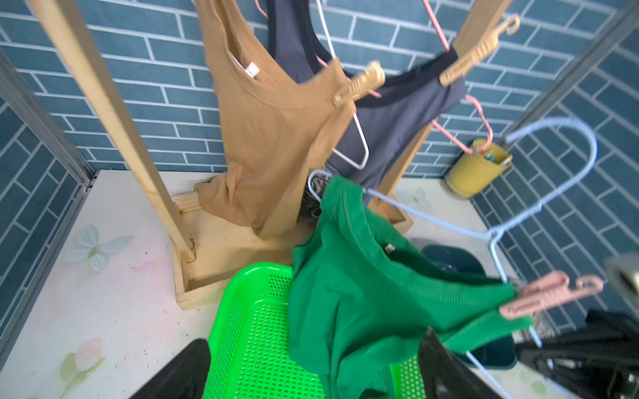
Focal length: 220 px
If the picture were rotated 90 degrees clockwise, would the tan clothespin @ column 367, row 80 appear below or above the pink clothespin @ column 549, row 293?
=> above
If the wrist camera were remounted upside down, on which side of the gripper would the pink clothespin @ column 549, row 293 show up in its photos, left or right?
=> left
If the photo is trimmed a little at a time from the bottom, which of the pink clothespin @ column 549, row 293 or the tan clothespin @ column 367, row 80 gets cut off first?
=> the pink clothespin
